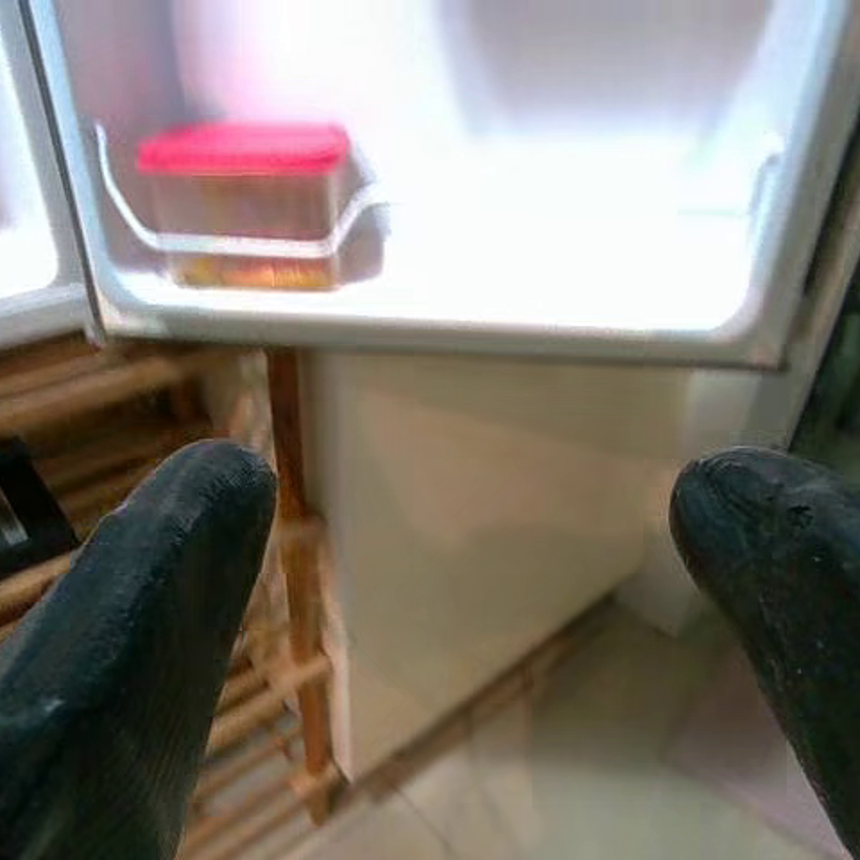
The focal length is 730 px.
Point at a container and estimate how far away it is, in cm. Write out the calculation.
Location: (260, 201)
Edges: (154, 206), (371, 206)
Size in the image = 371 − 154 = 217 px
Real size ≈ 10.8 cm
Distance from the camera = focal length × real size / size in the image = 730 × 10.8 / 217 = 36.3 cm
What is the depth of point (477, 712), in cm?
89.9
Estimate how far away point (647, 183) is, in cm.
33.4
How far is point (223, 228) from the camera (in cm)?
35.6
